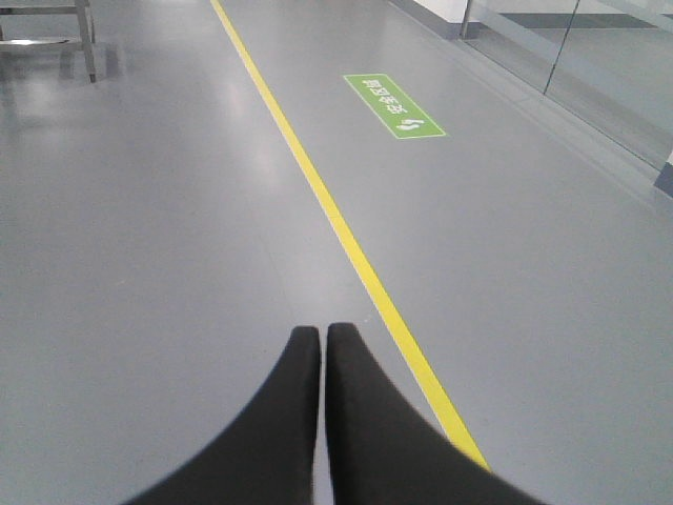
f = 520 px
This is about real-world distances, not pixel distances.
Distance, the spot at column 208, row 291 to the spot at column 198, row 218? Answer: 0.35 metres.
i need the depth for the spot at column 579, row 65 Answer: 2.72 metres.
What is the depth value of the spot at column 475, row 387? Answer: 1.29 metres.
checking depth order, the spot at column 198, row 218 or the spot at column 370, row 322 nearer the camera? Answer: The spot at column 370, row 322.
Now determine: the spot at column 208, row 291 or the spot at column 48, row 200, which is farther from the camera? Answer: The spot at column 48, row 200.
